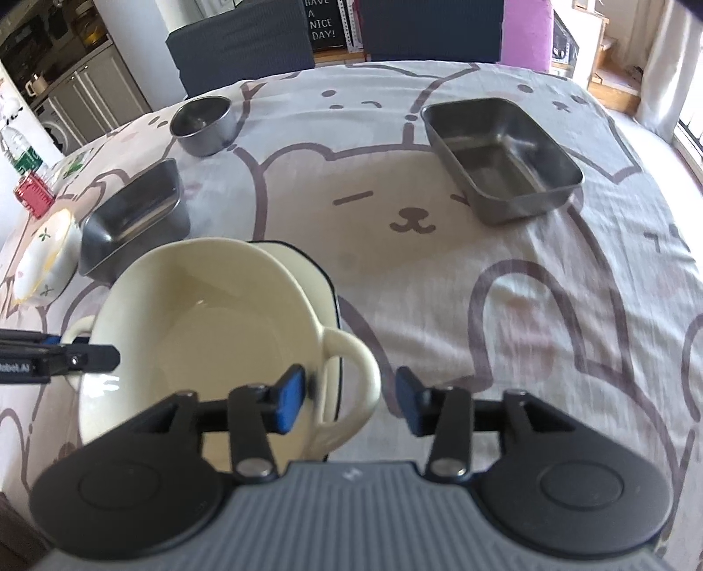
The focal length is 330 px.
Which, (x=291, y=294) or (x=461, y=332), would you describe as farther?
(x=461, y=332)

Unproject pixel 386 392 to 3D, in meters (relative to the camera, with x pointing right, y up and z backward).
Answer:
(0.021, -0.058, -0.198)

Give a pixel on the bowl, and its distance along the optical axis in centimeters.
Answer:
(211, 330), 19.3 centimeters

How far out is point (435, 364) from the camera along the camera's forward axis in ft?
0.660

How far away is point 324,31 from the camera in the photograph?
1423 millimetres

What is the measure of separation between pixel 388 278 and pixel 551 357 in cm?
12.9

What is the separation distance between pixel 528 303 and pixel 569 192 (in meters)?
0.098

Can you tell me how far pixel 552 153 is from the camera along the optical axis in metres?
0.226

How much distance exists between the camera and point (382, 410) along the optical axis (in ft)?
0.633

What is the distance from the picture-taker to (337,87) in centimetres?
38.2

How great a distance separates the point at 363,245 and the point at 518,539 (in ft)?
0.758

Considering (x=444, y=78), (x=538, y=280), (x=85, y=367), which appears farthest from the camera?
(x=444, y=78)

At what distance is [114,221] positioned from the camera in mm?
300

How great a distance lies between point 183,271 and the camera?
18.7 centimetres

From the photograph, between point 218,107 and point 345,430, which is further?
point 218,107

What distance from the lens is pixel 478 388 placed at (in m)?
0.190

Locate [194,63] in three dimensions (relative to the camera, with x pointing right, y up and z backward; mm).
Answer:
(-435, 648, -652)

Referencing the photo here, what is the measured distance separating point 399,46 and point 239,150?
675 millimetres
